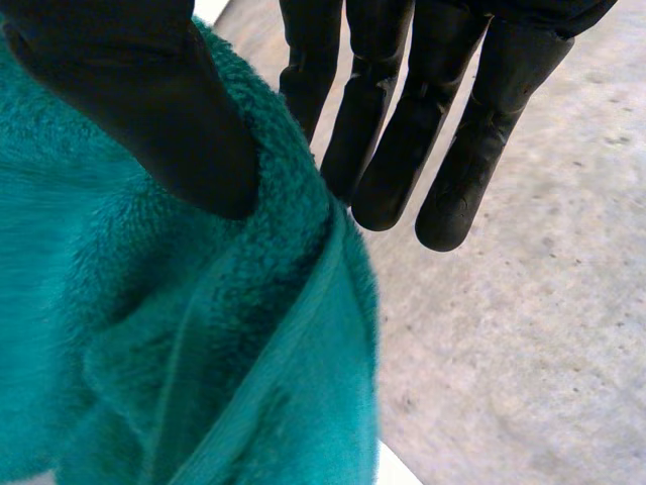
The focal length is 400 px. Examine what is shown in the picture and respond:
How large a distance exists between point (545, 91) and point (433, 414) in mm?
524

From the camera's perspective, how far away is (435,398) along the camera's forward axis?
618 millimetres

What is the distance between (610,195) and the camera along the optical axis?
553 mm

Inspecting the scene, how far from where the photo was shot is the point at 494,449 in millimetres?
581

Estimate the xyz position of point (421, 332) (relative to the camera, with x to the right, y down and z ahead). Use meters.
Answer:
(0.163, 0.150, 0.636)

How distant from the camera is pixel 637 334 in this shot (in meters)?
0.53

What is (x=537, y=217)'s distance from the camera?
58.6 cm

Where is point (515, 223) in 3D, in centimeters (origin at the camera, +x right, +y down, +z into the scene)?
(29.5, -2.3, 59.7)

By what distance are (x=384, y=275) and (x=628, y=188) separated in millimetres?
367

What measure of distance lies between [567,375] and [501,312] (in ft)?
0.39

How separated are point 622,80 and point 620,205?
180 mm

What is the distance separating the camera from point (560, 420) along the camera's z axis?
0.55 meters

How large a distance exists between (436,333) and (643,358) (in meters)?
0.27

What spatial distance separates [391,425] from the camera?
640mm

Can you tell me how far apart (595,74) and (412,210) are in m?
0.33

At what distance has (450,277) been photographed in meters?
0.63

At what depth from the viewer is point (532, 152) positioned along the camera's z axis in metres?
0.60

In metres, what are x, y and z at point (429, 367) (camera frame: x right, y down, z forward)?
(0.174, 0.202, 0.626)
